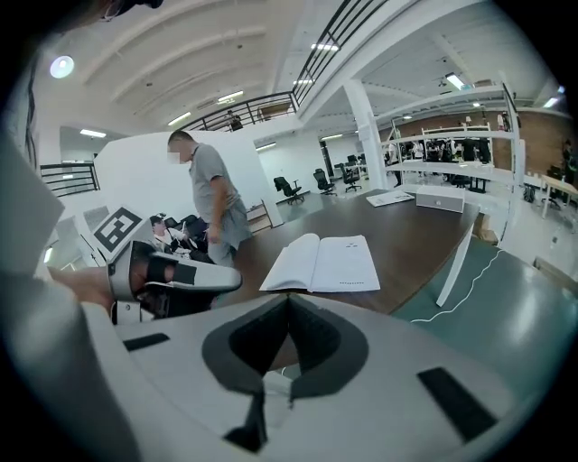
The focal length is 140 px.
<question>How far away does pixel (x=321, y=112) sit from the point where this was shot in metres?</question>
<answer>3.18 meters</answer>
<question>Estimate the true distance between pixel (x=269, y=175) and pixel (x=258, y=291). (Unit: metres)</question>
<answer>5.21 meters</answer>
<question>Checking: how far is pixel (x=275, y=119) from my camera right now in metres?</question>
<answer>3.69 meters</answer>
<question>Find the distance between pixel (x=284, y=267) and the camera. (Unit: metres)</question>
<answer>0.48 meters</answer>
<question>Estimate depth: pixel (x=262, y=150). (Unit: metres)</question>
<answer>4.78 meters</answer>
<question>Distance between pixel (x=275, y=119) and pixel (x=321, y=112) please
(Unit: metres)</question>
<answer>1.49 meters</answer>
<question>Give me the range from the camera to pixel (x=269, y=175). (Unit: metres)</question>
<answer>5.07 meters</answer>
